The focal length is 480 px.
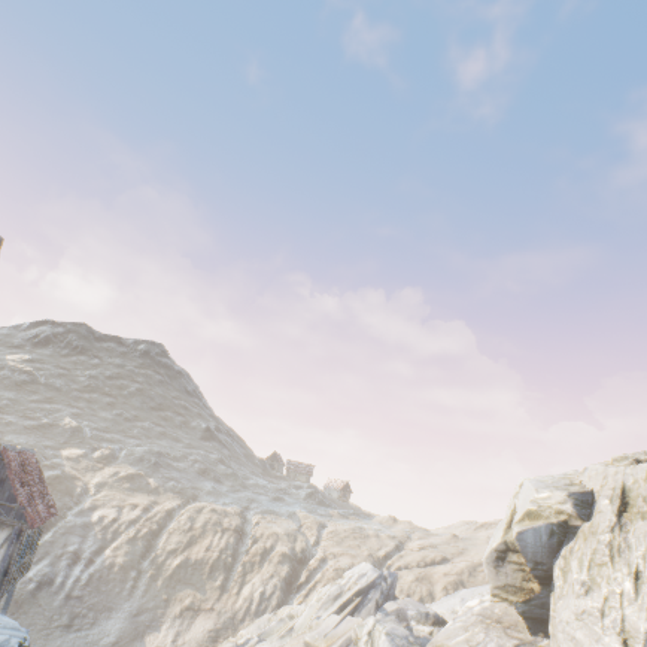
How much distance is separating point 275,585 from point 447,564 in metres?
21.3

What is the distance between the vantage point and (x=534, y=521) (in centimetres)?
3147

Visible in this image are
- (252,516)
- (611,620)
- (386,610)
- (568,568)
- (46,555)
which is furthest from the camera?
(252,516)

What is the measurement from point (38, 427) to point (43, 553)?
3489 centimetres

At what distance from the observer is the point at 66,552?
4316 centimetres

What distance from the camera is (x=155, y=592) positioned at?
43019 mm

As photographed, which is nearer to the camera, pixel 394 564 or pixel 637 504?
pixel 637 504

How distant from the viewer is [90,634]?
118 ft

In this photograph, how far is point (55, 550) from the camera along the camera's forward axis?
42.8 m

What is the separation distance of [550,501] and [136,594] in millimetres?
36363

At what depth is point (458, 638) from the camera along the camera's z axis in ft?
100

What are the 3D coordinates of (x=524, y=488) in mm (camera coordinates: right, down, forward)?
(13737, 11747, 35325)

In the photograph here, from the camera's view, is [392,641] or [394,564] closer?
[392,641]

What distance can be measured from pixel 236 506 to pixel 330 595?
2963 centimetres

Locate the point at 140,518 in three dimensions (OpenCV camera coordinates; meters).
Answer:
(-22.40, 23.69, 54.56)

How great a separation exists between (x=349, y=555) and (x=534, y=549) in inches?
1245

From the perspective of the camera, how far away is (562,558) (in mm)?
28613

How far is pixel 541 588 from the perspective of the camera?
29679 mm

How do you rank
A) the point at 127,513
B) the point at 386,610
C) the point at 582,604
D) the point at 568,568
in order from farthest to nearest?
the point at 127,513
the point at 386,610
the point at 568,568
the point at 582,604

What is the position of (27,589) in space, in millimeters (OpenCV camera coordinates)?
(-25497, 22901, 37180)

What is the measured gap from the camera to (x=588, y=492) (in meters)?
30.4

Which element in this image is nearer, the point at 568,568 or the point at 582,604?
the point at 582,604

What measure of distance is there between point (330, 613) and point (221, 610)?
39.4 feet
